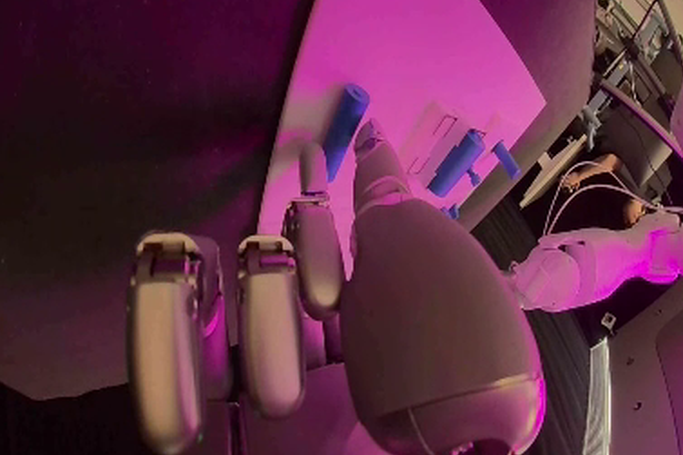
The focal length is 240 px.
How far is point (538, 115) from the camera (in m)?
0.33
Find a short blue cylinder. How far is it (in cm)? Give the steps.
Pixel: (461, 156)
Edge pixels: (431, 191), (479, 137)
Size in the image = sqrt((479 - 431)^2 + (191 - 137)^2) = 72 px
Real size ≈ 6.0 cm
Distance from the camera = focal length * real size / size in the image = 240 * 6.0 / 72 = 20.0 cm
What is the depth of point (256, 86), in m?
0.10
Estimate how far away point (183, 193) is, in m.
0.12
